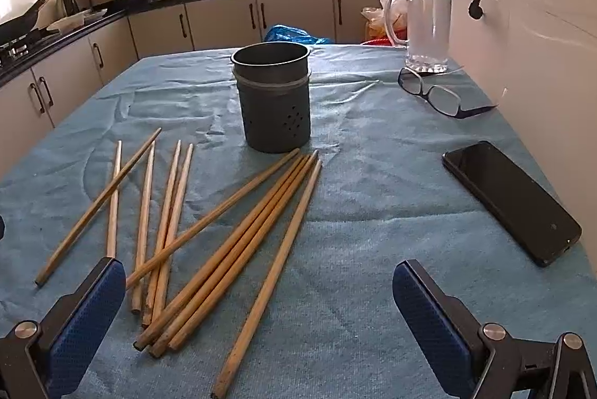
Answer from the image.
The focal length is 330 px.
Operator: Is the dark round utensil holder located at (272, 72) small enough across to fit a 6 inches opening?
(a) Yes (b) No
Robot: (a)
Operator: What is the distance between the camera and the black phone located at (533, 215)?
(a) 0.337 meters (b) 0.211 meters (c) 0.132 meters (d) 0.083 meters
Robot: (b)
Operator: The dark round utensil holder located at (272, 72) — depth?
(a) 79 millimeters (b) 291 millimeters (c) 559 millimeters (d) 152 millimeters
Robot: (b)
